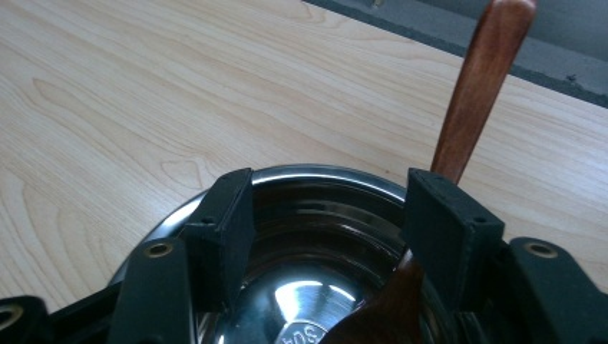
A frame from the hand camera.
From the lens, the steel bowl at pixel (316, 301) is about 11.7 cm away.
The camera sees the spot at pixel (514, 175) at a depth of 18.0 cm.
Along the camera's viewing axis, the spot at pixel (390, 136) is 19.3 cm out.
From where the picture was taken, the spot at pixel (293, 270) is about 11.8 cm away.
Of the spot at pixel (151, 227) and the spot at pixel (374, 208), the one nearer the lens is the spot at pixel (374, 208).
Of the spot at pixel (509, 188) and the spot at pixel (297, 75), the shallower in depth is the spot at pixel (509, 188).
